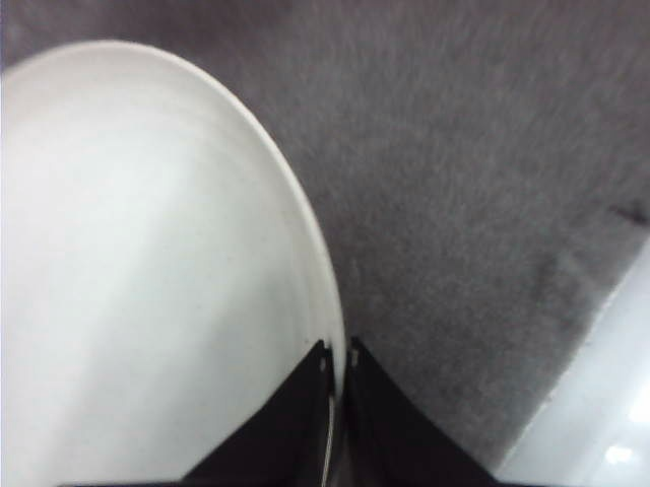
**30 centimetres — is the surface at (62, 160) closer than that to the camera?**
Yes.

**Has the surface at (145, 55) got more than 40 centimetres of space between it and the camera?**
No.

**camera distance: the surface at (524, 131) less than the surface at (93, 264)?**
Yes.

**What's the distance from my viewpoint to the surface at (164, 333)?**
16.0 centimetres.

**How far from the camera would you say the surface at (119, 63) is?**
16.7 centimetres.

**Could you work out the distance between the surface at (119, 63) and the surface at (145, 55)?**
1.2 centimetres.

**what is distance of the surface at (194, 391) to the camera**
15.3 centimetres.

